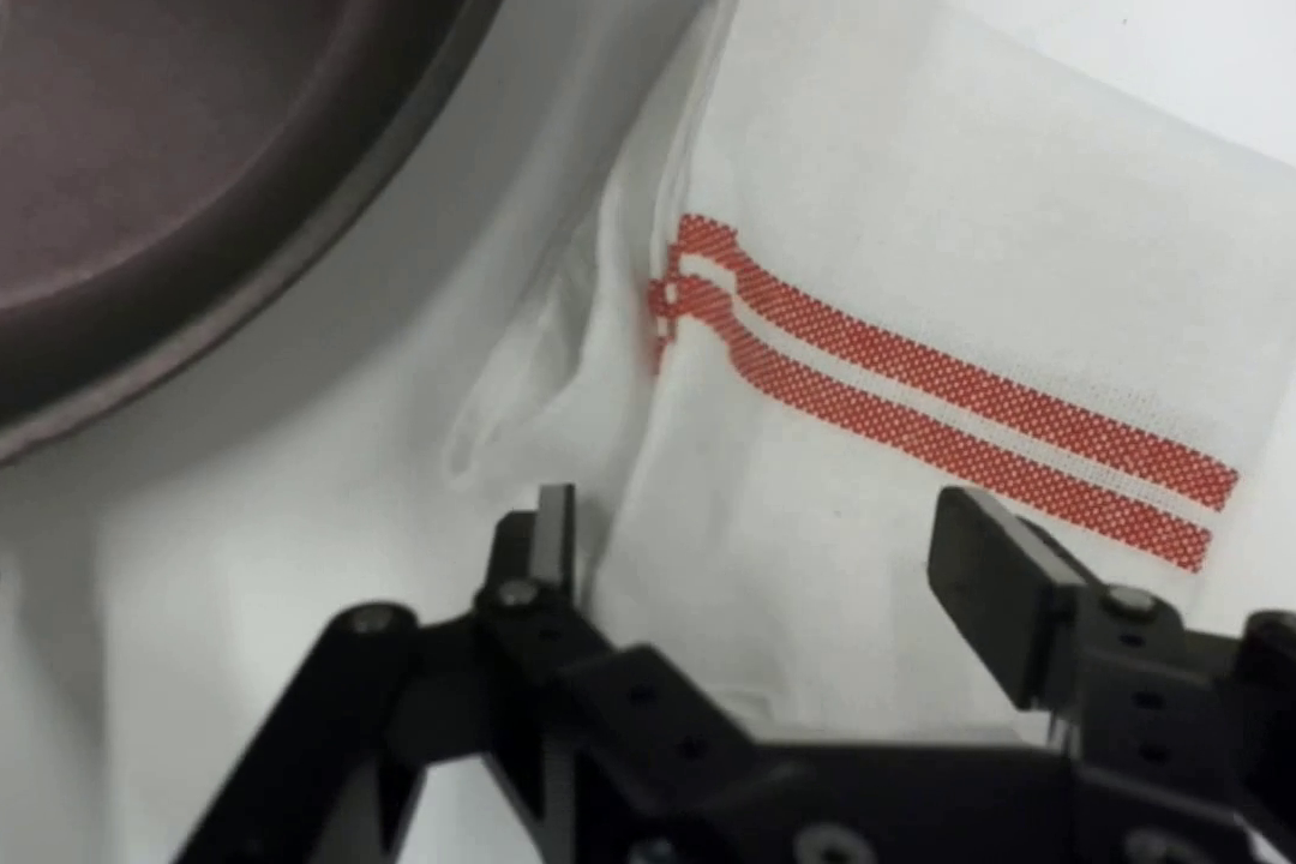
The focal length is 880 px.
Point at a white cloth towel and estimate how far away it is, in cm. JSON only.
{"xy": [951, 277], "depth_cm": 20.7}
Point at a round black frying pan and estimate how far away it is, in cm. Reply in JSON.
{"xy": [107, 160], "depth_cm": 20.2}
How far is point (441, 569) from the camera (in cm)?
21.0
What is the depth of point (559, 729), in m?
0.101
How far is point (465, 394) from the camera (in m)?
0.210
